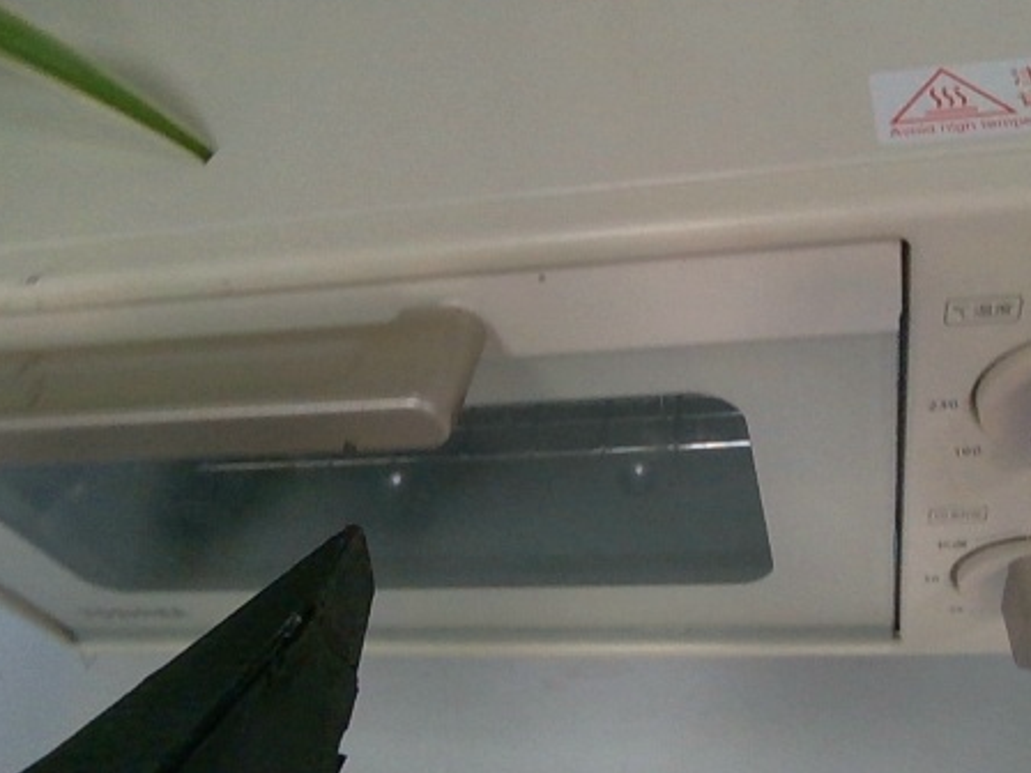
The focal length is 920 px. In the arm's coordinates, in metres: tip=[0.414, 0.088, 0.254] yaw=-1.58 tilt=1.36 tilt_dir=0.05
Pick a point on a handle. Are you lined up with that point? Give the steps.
Handle: pixel (192, 385)
Going straight down, the gripper lands at: (736, 599)
Offset right in the picture ≈ -0.099 m
Offset up in the picture ≈ 0.059 m
Picture right, in the arm's axes = (cos(yaw), sin(yaw)) = (cos(-1.58), sin(-1.58)) = (-0.009, -1.000)
Picture up, in the arm's axes = (-sin(yaw), cos(yaw)) = (1.000, -0.009)
Move = offset right * picture right + offset up * picture up = -0.099 * (-0.009, -1.000) + 0.059 * (1.000, -0.009) = (0.060, 0.098) m
Target = tip + move = (0.414, 0.088) + (0.060, 0.098) = (0.474, 0.186) m
Length of the move = sqrt(0.060^2 + 0.098^2) = 0.115 m
Lined up (within 0.02 m)? 0.115 >= 0.02, so no
